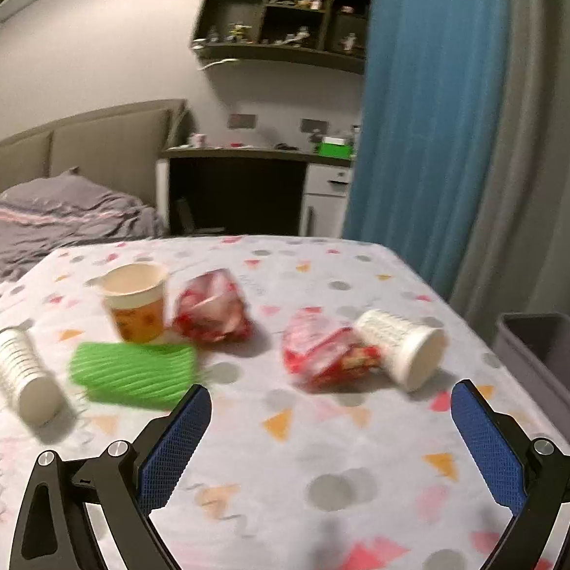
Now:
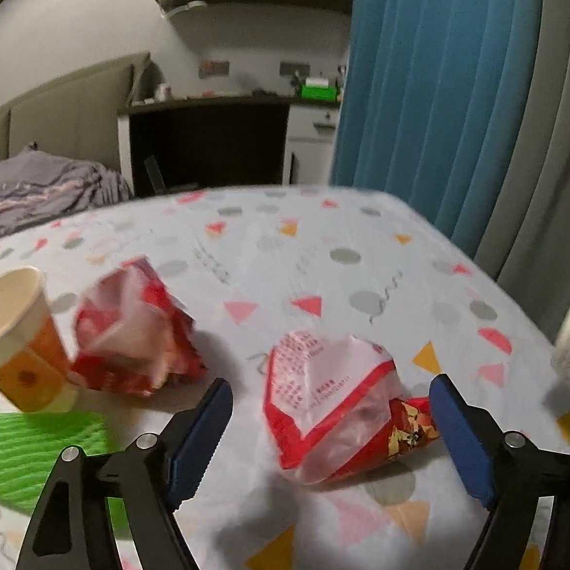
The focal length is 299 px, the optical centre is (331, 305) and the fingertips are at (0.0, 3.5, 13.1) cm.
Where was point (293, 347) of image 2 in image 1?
[300, 318]
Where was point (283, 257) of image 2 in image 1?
[298, 283]
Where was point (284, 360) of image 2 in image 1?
[296, 325]
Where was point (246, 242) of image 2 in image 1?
[273, 273]
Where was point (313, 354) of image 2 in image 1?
[310, 321]
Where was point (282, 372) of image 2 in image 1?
[294, 331]
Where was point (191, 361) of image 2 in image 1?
[246, 327]
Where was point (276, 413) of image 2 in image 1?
[288, 352]
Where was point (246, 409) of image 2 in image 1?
[272, 355]
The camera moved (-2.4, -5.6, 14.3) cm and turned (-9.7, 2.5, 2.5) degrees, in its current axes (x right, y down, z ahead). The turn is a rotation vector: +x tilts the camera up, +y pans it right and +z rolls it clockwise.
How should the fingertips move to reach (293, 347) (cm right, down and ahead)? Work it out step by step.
In image 1: (300, 318)
Lens distortion: small
With the camera's turn undone = (300, 318) rotated by (9.7, -2.5, -2.5) degrees = (286, 269)
Parallax in y = 269 - 347 = -78 px
Pixels from centre = 269 - 305 = -36 px
Depth = (focal length · move down - pixels from centre · move ahead) / parallax = (299 · (-5.6) - (-36) · 14.3) / (-78) = (-1674.4 - (-514.8)) / (-78) = -1159.6 / (-78) = 14.9 cm
Right of the camera = (x - centre x) · depth / focal length = (293 - 331) · 14.9 / 299 = -1.9 cm
Down from the camera = (y - centre y) · depth / focal length = (347 - 305) · 14.9 / 299 = 2.1 cm
Offset = (right, down, depth) - fingertips = (-1.9, 2.1, 14.9) - (0.0, 3.5, 13.1) = (-1.9, -1.4, 1.8) cm
Between the fingers? no
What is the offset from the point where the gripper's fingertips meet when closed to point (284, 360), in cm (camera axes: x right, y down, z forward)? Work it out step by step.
In image 1: (296, 325)
Lens distortion: small
With the camera's turn undone = (296, 325) rotated by (9.7, -2.5, -2.5) degrees = (282, 276)
Parallax in y = 276 - 360 = -84 px
Pixels from centre = 276 - 305 = -29 px
Depth = (focal length · move down - pixels from centre · move ahead) / parallax = (299 · (-5.6) - (-29) · 14.3) / (-84) = (-1674.4 - (-414.7)) / (-84) = -1259.7 / (-84) = 15.0 cm
Right of the camera = (x - centre x) · depth / focal length = (284 - 331) · 15.0 / 299 = -2.4 cm
Down from the camera = (y - centre y) · depth / focal length = (360 - 305) · 15.0 / 299 = 2.8 cm
Offset = (right, down, depth) - fingertips = (-2.4, 2.8, 15.0) - (0.0, 3.5, 13.1) = (-2.4, -0.7, 1.9) cm
Between the fingers? no
